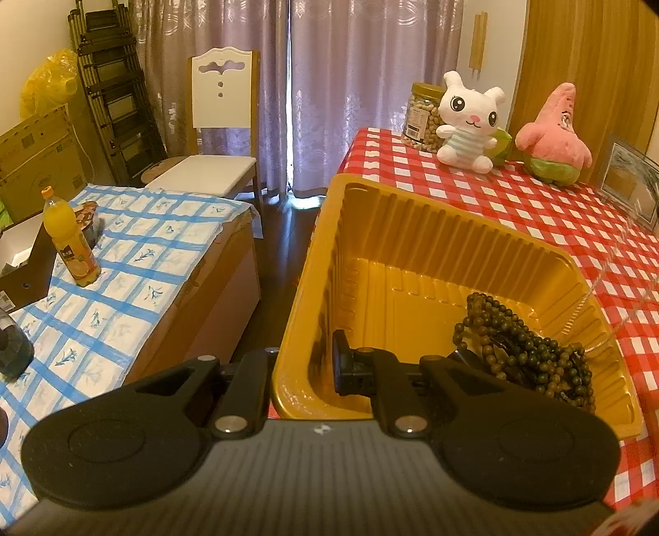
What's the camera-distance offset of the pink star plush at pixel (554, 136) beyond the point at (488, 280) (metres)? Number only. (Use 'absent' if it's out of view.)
0.219
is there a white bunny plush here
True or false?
True
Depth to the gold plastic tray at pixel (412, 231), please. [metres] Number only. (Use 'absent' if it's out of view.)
0.247
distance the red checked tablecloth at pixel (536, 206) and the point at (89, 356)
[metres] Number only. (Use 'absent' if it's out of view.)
0.925
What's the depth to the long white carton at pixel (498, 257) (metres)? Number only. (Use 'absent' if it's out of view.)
absent
